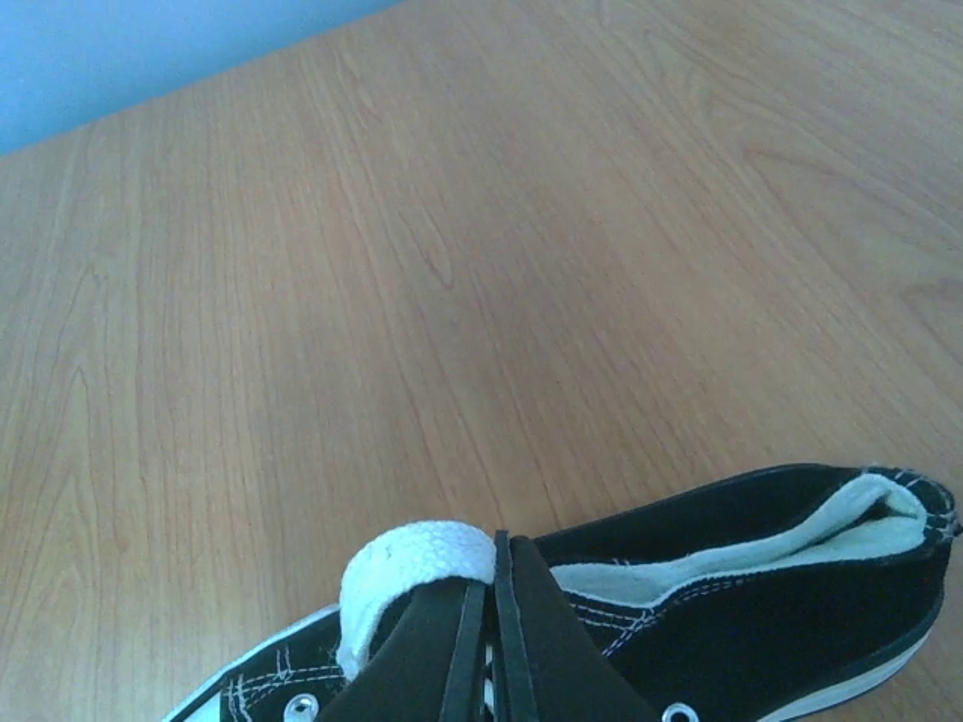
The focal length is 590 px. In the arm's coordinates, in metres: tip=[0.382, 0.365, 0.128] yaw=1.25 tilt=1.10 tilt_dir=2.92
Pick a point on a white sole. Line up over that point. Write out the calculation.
White sole: at (834, 695)
Going straight down, the gripper lands at: (488, 568)
Gap right in the picture ≈ 0.072 m
Gap up in the picture ≈ -0.009 m
Picture right, in the arm's axes = (cos(yaw), sin(yaw)) = (cos(1.25), sin(1.25)) = (0.315, 0.949)
Picture up, in the arm's axes = (-sin(yaw), cos(yaw)) = (-0.949, 0.315)
Move = gap right × picture right + gap up × picture up = 0.072 × (0.315, 0.949) + (-0.009) × (-0.949, 0.315) = (0.031, 0.065) m
New position = tip + move = (0.382, 0.365) + (0.031, 0.065) = (0.413, 0.430) m
Distance to move = √(0.031² + 0.065²) = 0.072 m
Lined up before the move (within 0.02 m)? 0.072 ≥ 0.02, so no
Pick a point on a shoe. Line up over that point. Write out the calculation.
Shoe: at (763, 594)
Going straight down, the gripper lands at: (488, 568)
Gap right in the picture ≈ 0.057 m
Gap up in the picture ≈ 0.012 m (measured in the arm's xy plane; from this camera angle, the point appears below the landing spot)
Picture right, in the arm's axes = (cos(yaw), sin(yaw)) = (cos(1.25), sin(1.25)) = (0.315, 0.949)
Picture up, in the arm's axes = (-sin(yaw), cos(yaw)) = (-0.949, 0.315)
Move = gap right × picture right + gap up × picture up = 0.057 × (0.315, 0.949) + 0.012 × (-0.949, 0.315) = (0.007, 0.058) m
New position = tip + move = (0.382, 0.365) + (0.007, 0.058) = (0.389, 0.423) m
Distance to move = √(0.007² + 0.058²) = 0.058 m
Lined up before the move (within 0.02 m)? 0.058 ≥ 0.02, so no
